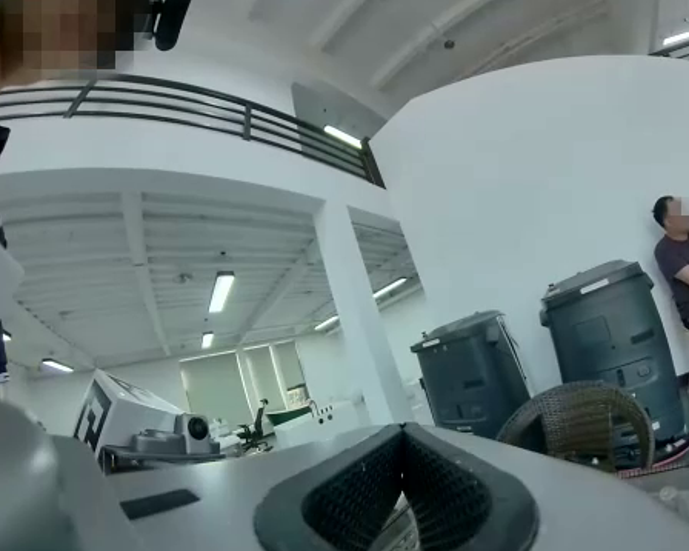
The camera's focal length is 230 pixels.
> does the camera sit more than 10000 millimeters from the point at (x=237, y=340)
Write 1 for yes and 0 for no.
0
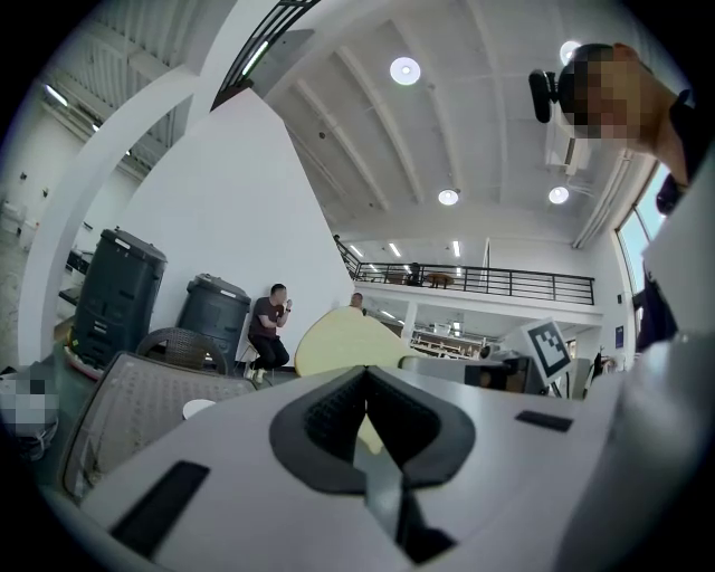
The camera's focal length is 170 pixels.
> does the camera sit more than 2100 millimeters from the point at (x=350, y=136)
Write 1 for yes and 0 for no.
1
